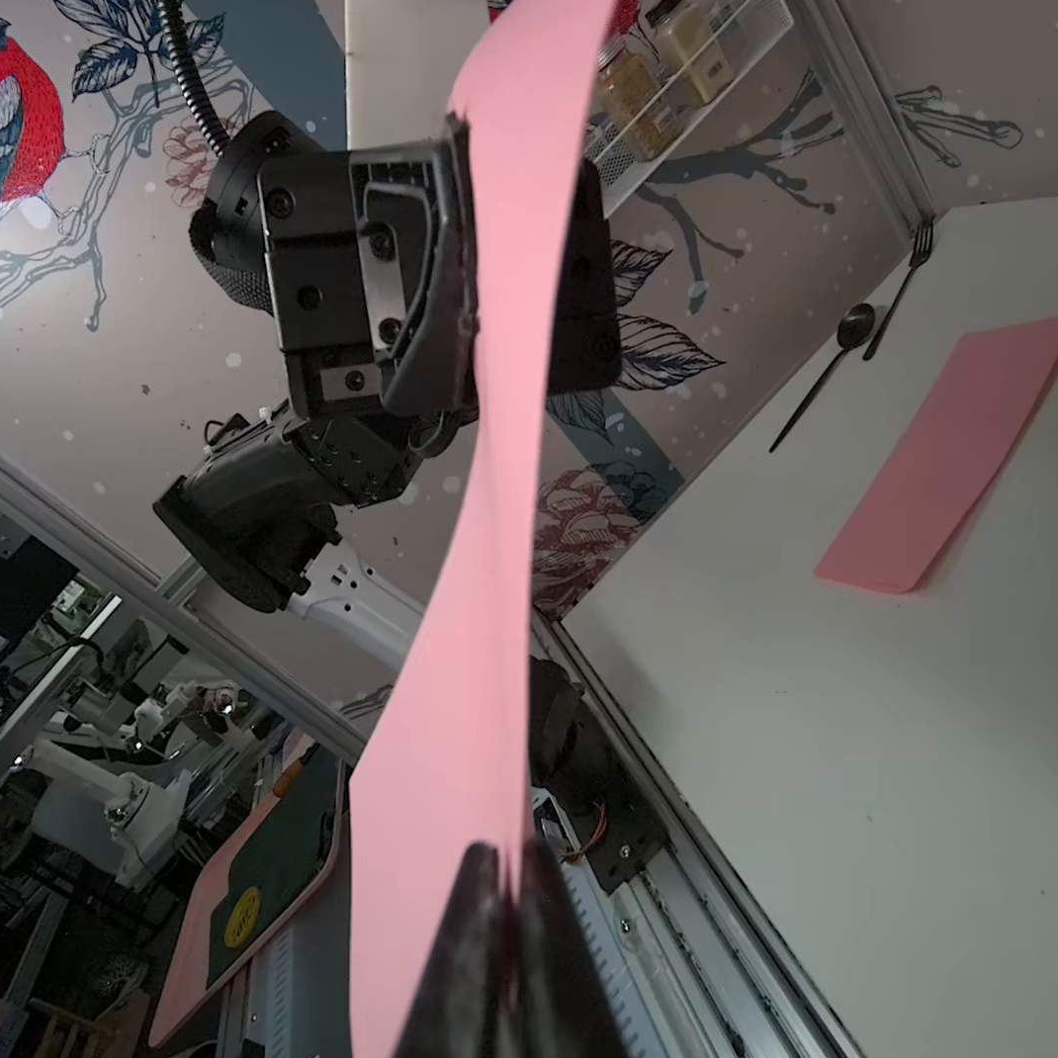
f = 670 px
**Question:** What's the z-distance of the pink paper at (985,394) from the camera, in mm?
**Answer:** 623

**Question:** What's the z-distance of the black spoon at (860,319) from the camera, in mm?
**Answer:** 795

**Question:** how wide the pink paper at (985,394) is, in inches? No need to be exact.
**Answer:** 4

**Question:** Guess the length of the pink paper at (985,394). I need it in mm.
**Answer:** 302

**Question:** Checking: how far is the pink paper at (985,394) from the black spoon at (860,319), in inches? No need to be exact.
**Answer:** 8

